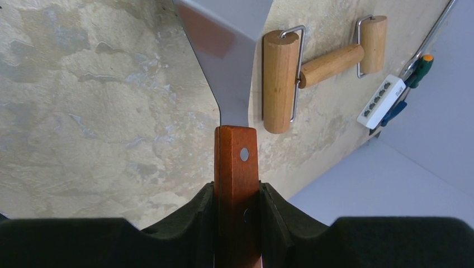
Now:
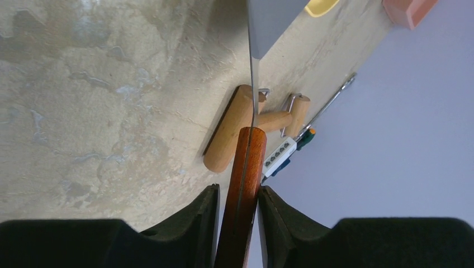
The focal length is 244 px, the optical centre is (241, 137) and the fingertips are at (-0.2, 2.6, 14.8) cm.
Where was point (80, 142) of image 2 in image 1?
[122, 130]
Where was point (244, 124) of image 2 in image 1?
[282, 74]
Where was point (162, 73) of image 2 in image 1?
[160, 51]
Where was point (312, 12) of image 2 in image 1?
out of view
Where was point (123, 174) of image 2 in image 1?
[181, 152]
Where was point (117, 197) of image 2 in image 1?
[188, 172]
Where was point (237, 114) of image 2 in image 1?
[271, 66]
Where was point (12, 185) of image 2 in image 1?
[93, 170]
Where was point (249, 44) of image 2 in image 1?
out of view
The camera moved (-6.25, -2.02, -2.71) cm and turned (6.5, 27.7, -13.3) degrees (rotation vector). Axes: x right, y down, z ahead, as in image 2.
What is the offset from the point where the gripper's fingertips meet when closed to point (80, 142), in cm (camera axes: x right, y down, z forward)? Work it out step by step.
Match in image 1: (122, 130)
Lens distortion: small
With the camera's turn undone = (122, 130) rotated by (-6.5, -27.7, 13.3) degrees = (-83, 102)
Disparity in x = -83 - 80 = -163 px
Pixels from centre = -83 - 241 = -324 px
Depth = (focal length * move right - pixels from centre * move ahead) / disparity = (244 * (-6.25) - (-324) * (-2.71)) / (-163) = (-1525 - 878.04) / (-163) = -2403.04 / (-163) = 14.7 cm
Right of the camera ~ -9.9 cm
Down from the camera ~ 0.3 cm
From the fingertips = (right, down, depth) - fingertips = (-9.9, 0.3, 14.7) - (-0.2, 2.6, 14.8) = (-9.7, -2.3, -0.1) cm
Between the fingers? no
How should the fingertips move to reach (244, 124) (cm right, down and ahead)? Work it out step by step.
Match in image 1: (282, 74)
Lens distortion: small
With the camera's turn undone = (282, 74) rotated by (-6.5, -27.7, 13.3) degrees = (173, 99)
Disparity in x = 173 - 244 = -71 px
Pixels from centre = 173 - 241 = -68 px
Depth = (focal length * move right - pixels from centre * move ahead) / disparity = (244 * (-6.25) - (-68) * (-2.71)) / (-71) = (-1525 - 184.28) / (-71) = -1709.28 / (-71) = 24.1 cm
Right of the camera = (x - centre x) * depth / focal length = (244 - 241) * 24.1 / 244 = 0.3 cm
Down from the camera = (y - centre y) * depth / focal length = (124 - 137) * 24.1 / 244 = -1.3 cm
From the fingertips = (right, down, depth) - fingertips = (0.3, -1.3, 24.1) - (-0.2, 2.6, 14.8) = (0.5, -3.9, 9.3) cm
Between the fingers? no
